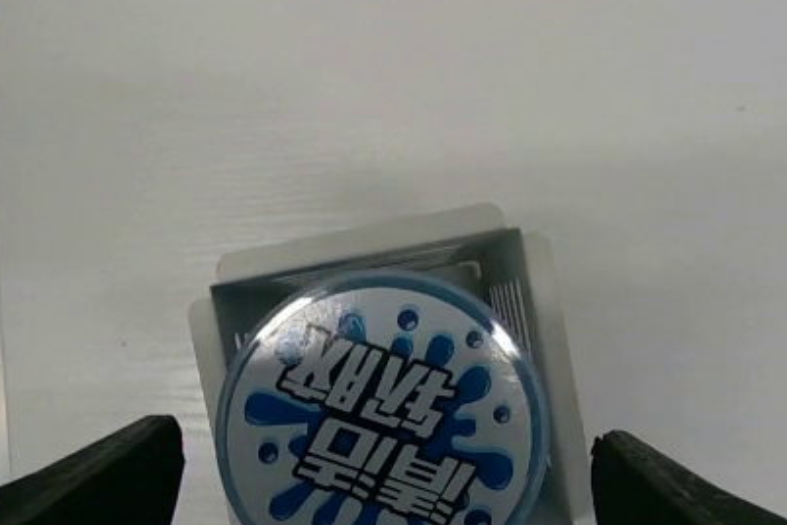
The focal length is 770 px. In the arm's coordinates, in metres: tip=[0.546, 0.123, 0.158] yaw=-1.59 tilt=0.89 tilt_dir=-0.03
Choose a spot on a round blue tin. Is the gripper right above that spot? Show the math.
Round blue tin: pixel (380, 431)
Going straight down, the gripper lands at: (381, 441)
Gap right in the image ≈ 0.000 m
Gap up in the image ≈ 0.002 m
Image right, in the arm's axes = (cos(yaw), sin(yaw)) = (cos(-1.59), sin(-1.59)) = (-0.019, -1.000)
Image up, in the arm's axes = (-sin(yaw), cos(yaw)) = (1.000, -0.019)
Move = gap right × image right + gap up × image up = 0.000 × (-0.019, -1.000) + 0.002 × (1.000, -0.019) = (0.002, 0.000) m
Goal = tip + move = (0.546, 0.123) + (0.002, 0.000) = (0.548, 0.123) m
Distance to move = √(0.002² + 0.000²) = 0.002 m
Lined up (within 0.02 m)? 0.002 < 0.02, so yes
